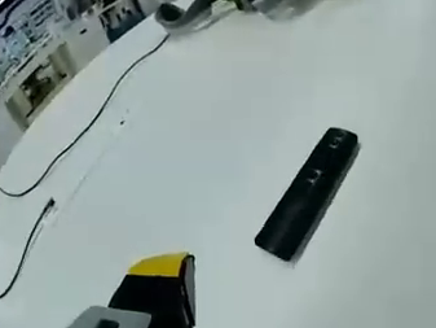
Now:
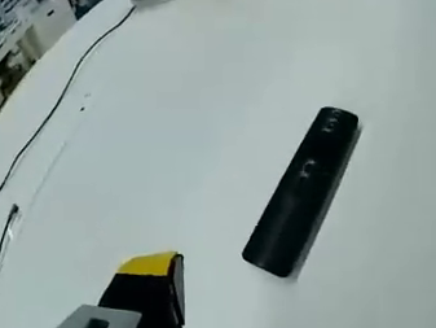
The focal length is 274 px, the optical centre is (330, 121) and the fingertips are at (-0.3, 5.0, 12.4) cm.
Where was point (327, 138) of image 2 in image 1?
[332, 152]
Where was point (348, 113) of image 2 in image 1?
[350, 132]
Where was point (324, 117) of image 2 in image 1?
[329, 135]
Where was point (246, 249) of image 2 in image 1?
[259, 235]
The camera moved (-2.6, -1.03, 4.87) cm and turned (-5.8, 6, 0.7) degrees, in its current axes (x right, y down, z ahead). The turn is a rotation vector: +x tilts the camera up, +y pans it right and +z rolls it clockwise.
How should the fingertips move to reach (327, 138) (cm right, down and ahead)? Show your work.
In image 1: (332, 152)
Lens distortion: small
With the camera's turn undone = (332, 152) rotated by (5.8, -6, -0.7) degrees = (303, 124)
Disparity in x = 303 - 327 = -24 px
Pixels from centre = 303 - 330 = -27 px
Depth = (focal length * move right - pixels from centre * move ahead) / disparity = (274 * (-2.6) - (-27) * 4.87) / (-24) = (-712.4 - (-131.49)) / (-24) = -580.91 / (-24) = 24.2 cm
Right of the camera = (x - centre x) * depth / focal length = (327 - 330) * 24.2 / 274 = -0.3 cm
Down from the camera = (y - centre y) * depth / focal length = (138 - 121) * 24.2 / 274 = 1.5 cm
From the fingertips = (right, down, depth) - fingertips = (-0.3, 1.5, 24.2) - (-0.3, 5.0, 12.4) = (0.0, -3.5, 11.8) cm
Between the fingers? no
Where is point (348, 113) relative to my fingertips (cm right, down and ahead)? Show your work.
In image 1: (350, 132)
Lens distortion: small
With the camera's turn undone = (350, 132) rotated by (5.8, -6, -0.7) degrees = (321, 104)
Disparity in x = 321 - 348 = -27 px
Pixels from centre = 321 - 330 = -9 px
Depth = (focal length * move right - pixels from centre * move ahead) / disparity = (274 * (-2.6) - (-9) * 4.87) / (-27) = (-712.4 - (-43.83)) / (-27) = -668.57 / (-27) = 24.8 cm
Right of the camera = (x - centre x) * depth / focal length = (348 - 330) * 24.8 / 274 = 1.6 cm
Down from the camera = (y - centre y) * depth / focal length = (113 - 121) * 24.8 / 274 = -0.7 cm
From the fingertips = (right, down, depth) - fingertips = (1.6, -0.7, 24.8) - (-0.3, 5.0, 12.4) = (1.9, -5.7, 12.4) cm
Between the fingers? no
